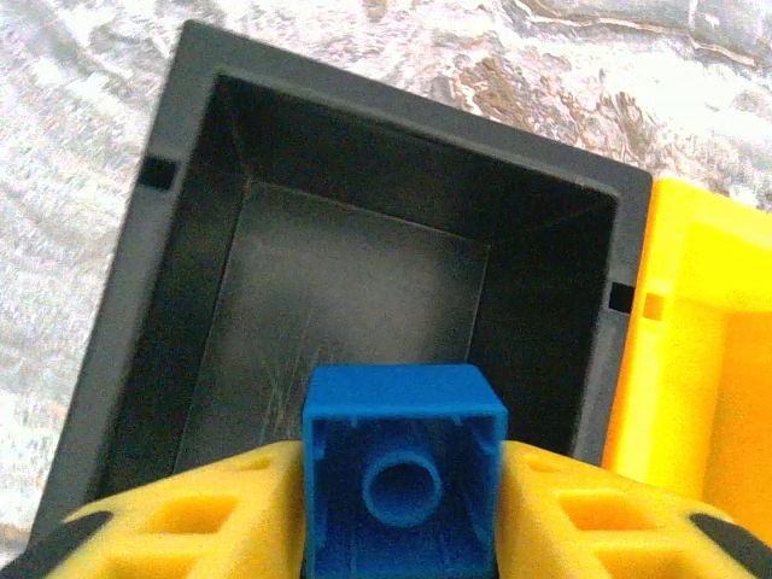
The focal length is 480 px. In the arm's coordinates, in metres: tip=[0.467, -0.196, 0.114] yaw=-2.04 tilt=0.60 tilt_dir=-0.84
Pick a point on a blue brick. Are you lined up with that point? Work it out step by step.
Blue brick: at (402, 477)
Going straight down, the gripper lands at: (398, 468)
Gap right in the picture ≈ -0.001 m
Gap up in the picture ≈ 0.000 m
Picture right, in the arm's axes = (cos(yaw), sin(yaw)) = (cos(-2.04), sin(-2.04)) = (-0.452, -0.892)
Picture up, in the arm's axes = (-sin(yaw), cos(yaw)) = (0.892, -0.452)
Move = gap right × picture right + gap up × picture up = -0.001 × (-0.452, -0.892) + 0.000 × (0.892, -0.452) = (0.000, 0.001) m
Goal = tip + move = (0.467, -0.196) + (0.000, 0.001) = (0.467, -0.195) m
Distance to move = √(0.000² + 0.001²) = 0.001 m
Lined up (within 0.02 m)? 0.001 < 0.02, so yes
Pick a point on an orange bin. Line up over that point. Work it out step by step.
Orange bin: at (712, 338)
Going straight down, the gripper lands at: (398, 468)
Gap right in the picture ≈ 0.168 m
Gap up in the picture ≈ 0.025 m
Picture right, in the arm's axes = (cos(yaw), sin(yaw)) = (cos(-2.04), sin(-2.04)) = (-0.452, -0.892)
Picture up, in the arm's axes = (-sin(yaw), cos(yaw)) = (0.892, -0.452)
Move = gap right × picture right + gap up × picture up = 0.168 × (-0.452, -0.892) + 0.025 × (0.892, -0.452) = (-0.054, -0.161) m
Goal = tip + move = (0.467, -0.196) + (-0.054, -0.161) = (0.413, -0.357) m
Distance to move = √((-0.054)² + (-0.161)²) = 0.170 m
Lined up already (within 0.02 m)? 0.170 ≥ 0.02, so no
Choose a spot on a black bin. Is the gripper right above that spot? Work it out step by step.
Black bin: at (410, 115)
Going straight down, the gripper lands at: (398, 468)
Gap right in the picture ≈ 0.005 m
Gap up in the picture ≈ 0.078 m
Picture right, in the arm's axes = (cos(yaw), sin(yaw)) = (cos(-2.04), sin(-2.04)) = (-0.452, -0.892)
Picture up, in the arm's axes = (-sin(yaw), cos(yaw)) = (0.892, -0.452)
Move = gap right × picture right + gap up × picture up = 0.005 × (-0.452, -0.892) + 0.078 × (0.892, -0.452) = (0.067, -0.040) m
Goal = tip + move = (0.467, -0.196) + (0.067, -0.040) = (0.534, -0.236) m
Distance to move = √(0.067² + (-0.040)²) = 0.078 m
Lined up (within 0.02 m)? 0.078 ≥ 0.02, so no
